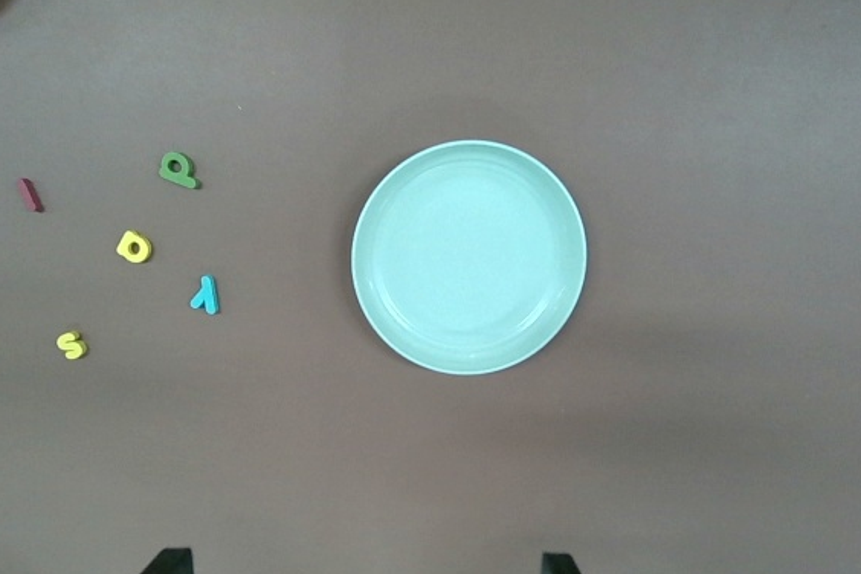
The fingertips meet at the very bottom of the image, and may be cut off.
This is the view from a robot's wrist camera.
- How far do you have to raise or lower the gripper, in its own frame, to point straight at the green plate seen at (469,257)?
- Up by 100 millimeters.
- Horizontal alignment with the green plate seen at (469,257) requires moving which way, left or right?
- Right.
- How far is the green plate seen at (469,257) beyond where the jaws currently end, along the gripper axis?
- 370 millimeters.
